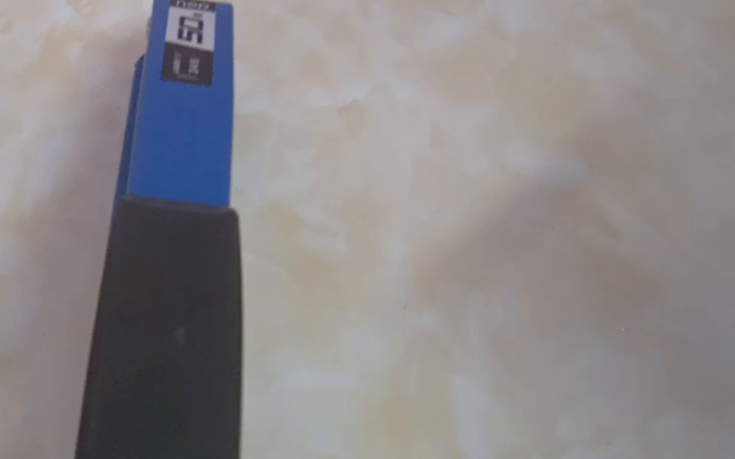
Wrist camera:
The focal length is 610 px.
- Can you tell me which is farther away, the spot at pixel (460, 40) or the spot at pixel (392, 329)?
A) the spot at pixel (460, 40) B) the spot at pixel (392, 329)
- A
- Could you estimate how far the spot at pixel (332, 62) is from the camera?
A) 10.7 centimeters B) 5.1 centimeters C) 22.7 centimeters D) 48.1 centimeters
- C
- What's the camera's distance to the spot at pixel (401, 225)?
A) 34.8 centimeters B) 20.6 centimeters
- B
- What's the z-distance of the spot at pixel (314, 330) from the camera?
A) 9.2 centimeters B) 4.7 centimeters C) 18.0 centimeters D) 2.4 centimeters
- C
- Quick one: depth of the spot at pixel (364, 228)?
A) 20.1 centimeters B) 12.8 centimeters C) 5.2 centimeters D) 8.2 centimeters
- A
